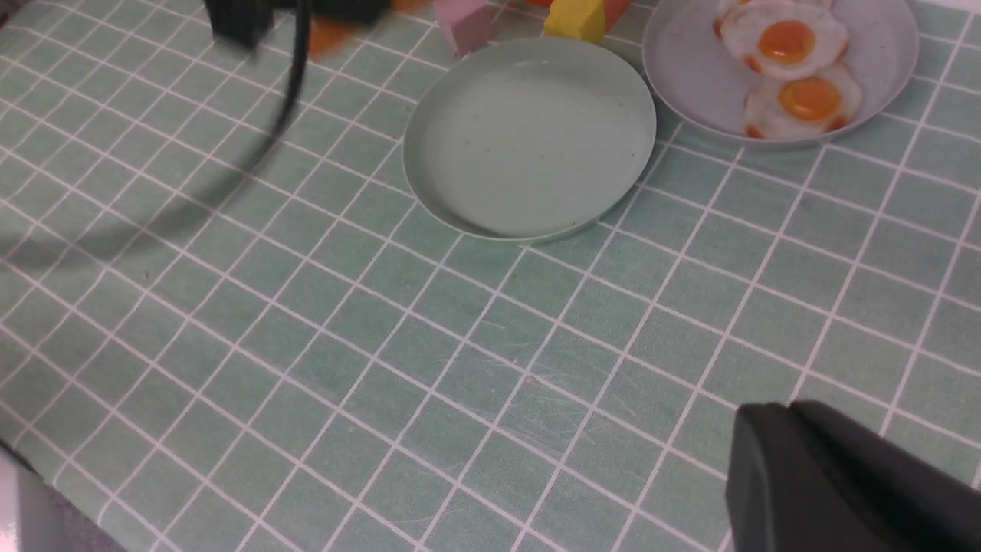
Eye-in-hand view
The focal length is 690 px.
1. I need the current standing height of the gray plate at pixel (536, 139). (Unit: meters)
0.017 m.
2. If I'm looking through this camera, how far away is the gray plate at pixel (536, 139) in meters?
0.524 m.
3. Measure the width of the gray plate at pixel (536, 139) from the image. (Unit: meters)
0.186 m.
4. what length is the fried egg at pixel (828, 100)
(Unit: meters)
0.080 m.
